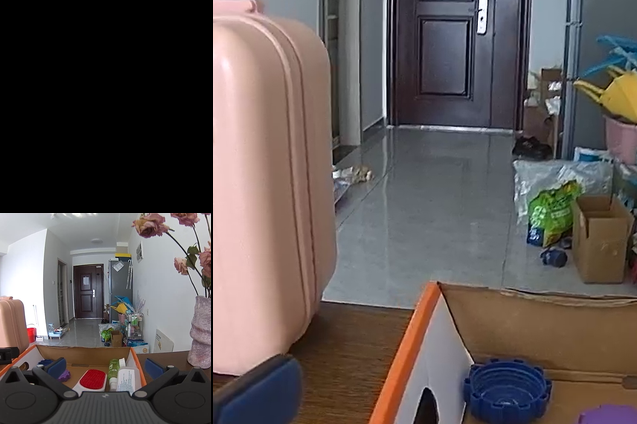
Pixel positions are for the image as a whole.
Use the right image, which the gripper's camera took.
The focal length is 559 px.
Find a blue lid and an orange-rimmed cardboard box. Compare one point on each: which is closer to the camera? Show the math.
Blue lid: at (506, 390), depth ~ 33.0 cm
Orange-rimmed cardboard box: at (402, 381), depth ~ 26.2 cm
Depths: 26.2 < 33.0
Answer: orange-rimmed cardboard box
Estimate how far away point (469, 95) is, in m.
4.55
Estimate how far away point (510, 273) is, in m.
2.24
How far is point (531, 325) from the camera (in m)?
0.36
